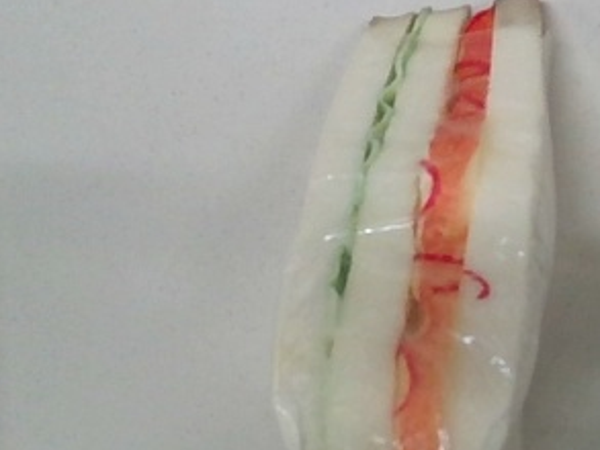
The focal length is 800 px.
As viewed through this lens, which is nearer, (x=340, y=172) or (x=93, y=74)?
(x=340, y=172)

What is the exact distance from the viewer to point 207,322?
0.253 metres

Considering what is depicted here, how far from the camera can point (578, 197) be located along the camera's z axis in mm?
200

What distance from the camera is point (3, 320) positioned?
28.6cm

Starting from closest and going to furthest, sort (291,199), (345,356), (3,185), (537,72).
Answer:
(345,356), (537,72), (291,199), (3,185)

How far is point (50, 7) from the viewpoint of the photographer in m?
0.258

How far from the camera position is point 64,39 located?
0.258 metres

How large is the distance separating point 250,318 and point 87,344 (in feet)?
0.203

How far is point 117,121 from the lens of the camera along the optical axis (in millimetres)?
255

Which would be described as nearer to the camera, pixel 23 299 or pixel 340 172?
pixel 340 172

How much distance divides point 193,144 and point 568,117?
0.363ft

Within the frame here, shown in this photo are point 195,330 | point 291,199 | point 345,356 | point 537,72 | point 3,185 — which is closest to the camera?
point 345,356

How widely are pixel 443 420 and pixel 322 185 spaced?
56 mm

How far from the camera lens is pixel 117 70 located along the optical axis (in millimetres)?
252

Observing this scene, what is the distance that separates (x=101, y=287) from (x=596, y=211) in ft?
0.517

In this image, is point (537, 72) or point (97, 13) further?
point (97, 13)

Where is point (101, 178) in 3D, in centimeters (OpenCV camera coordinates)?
(-6.1, -1.4, 26.0)

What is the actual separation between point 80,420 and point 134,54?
123 mm

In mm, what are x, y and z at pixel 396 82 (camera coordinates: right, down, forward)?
(22, -32, 179)

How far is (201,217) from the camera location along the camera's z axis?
9.76 inches

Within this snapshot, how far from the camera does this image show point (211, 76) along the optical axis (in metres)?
0.239

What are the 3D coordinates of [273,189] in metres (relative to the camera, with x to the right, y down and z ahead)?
(-0.007, -0.010, 0.236)

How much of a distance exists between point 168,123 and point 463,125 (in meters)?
0.113
